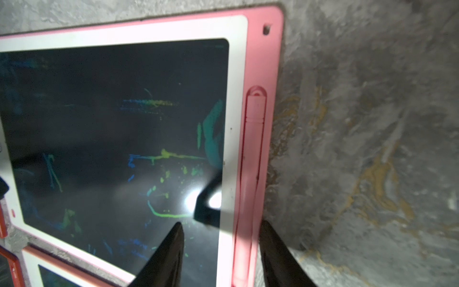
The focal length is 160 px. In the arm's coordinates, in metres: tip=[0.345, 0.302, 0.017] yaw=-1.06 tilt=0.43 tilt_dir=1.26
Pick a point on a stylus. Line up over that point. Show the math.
Stylus: at (252, 161)
Going straight down, the gripper lands at: (226, 226)
Gap right in the picture ≈ 0.015 m
Gap up in the picture ≈ 0.041 m
Picture right, in the arm's axes = (cos(yaw), sin(yaw)) = (cos(-1.06), sin(-1.06)) = (0.489, -0.872)
Picture up, in the arm's axes = (-sin(yaw), cos(yaw)) = (0.872, 0.489)
Move = gap right · picture right + gap up · picture up = 0.015 · (0.489, -0.872) + 0.041 · (0.872, 0.489) = (0.043, 0.007) m
Goal = tip + move = (0.345, 0.302) + (0.043, 0.007) = (0.388, 0.309) m
Distance to move = √(0.043² + 0.007²) = 0.044 m
Lined up before moving (within 0.02 m)? 0.044 ≥ 0.02, so no
